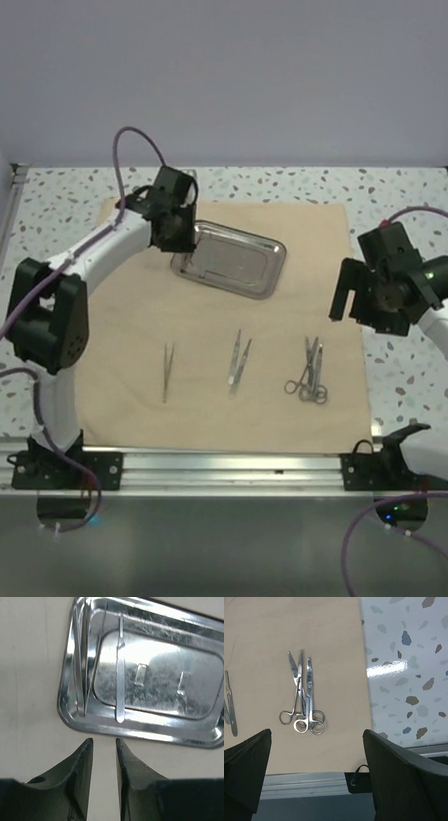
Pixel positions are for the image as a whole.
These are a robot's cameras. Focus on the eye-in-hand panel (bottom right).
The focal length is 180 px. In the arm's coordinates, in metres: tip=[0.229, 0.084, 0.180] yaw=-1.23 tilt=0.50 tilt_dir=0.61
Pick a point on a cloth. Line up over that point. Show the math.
Cloth: at (259, 639)
Going straight down, the gripper lands at: (332, 683)
Error right in the picture: about -0.119 m
Error up in the picture: about 0.069 m
Picture right, in the arm's axes = (cos(yaw), sin(yaw)) = (cos(-1.23), sin(-1.23)) = (0.334, -0.942)
Picture up, in the arm's axes = (-sin(yaw), cos(yaw)) = (0.942, 0.334)
Move = error right * picture right + error up * picture up = -0.119 * (0.334, -0.942) + 0.069 * (0.942, 0.334) = (0.025, 0.135) m
Goal = tip + move = (0.229, 0.084) + (0.025, 0.135) = (0.254, 0.219) m
Distance to move = sqrt(0.025^2 + 0.135^2) = 0.137 m
Already lined up (within 0.02 m)? 0.137 >= 0.02, so no
